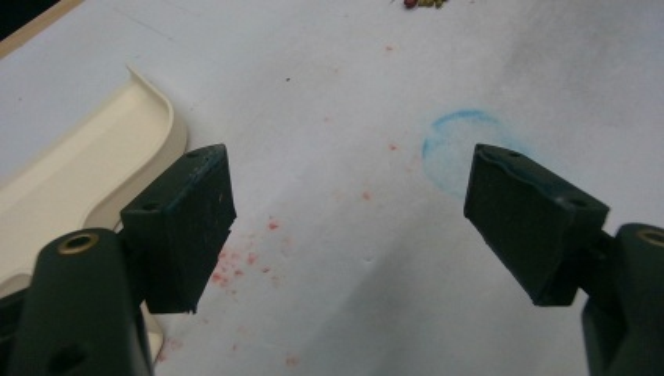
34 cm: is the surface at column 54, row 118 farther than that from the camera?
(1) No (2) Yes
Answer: 1
